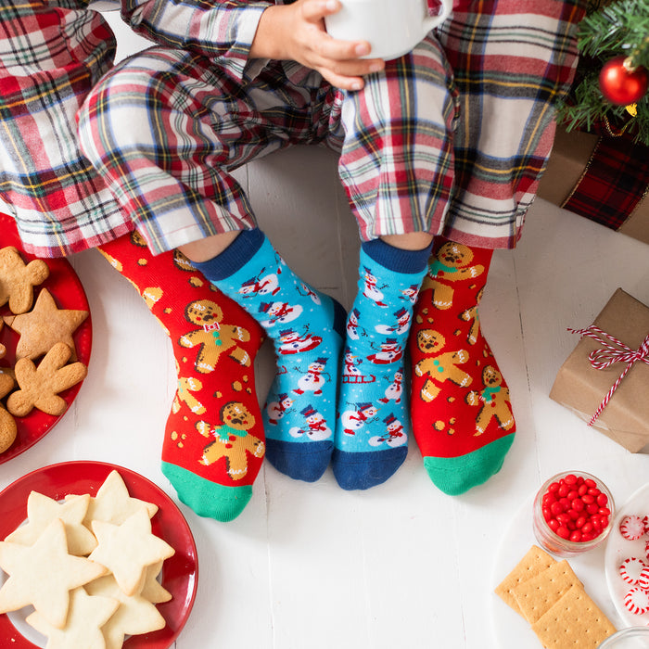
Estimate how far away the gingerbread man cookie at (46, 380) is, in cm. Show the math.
Endpoints: (14, 373), (86, 373)
Actual size ≈ 10.3 cm
Size in the image = 86 − 14 = 72 px
Focal length ≈ 670 px
Distance from the camera = focal length × actual size ÷ size in the image = 670 × 10.3 ÷ 72 = 95.8 cm
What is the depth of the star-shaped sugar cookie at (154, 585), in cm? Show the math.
Endpoints: (149, 566), (159, 603)
Actual size ≈ 5.0 cm
Size in the image = √((159 − 149)² + (603 − 566)²) = 38 px
Distance from the camera = focal length × actual size ÷ size in the image = 670 × 5.0 ÷ 38 = 88.2 cm
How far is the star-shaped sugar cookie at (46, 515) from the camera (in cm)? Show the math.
Endpoints: (5, 540), (96, 540)
Actual size ≈ 12.0 cm
Size in the image = 96 − 5 = 91 px
Distance from the camera = focal length × actual size ÷ size in the image = 670 × 12.0 ÷ 91 = 88.4 cm
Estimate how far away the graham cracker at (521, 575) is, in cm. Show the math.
Endpoints: (549, 554), (507, 605)
Actual size ≈ 8.7 cm
Size in the image = √((549 − 507)² + (605 − 554)²) = 66 px
Distance from the camera = focal length × actual size ÷ size in the image = 670 × 8.7 ÷ 66 = 88.3 cm
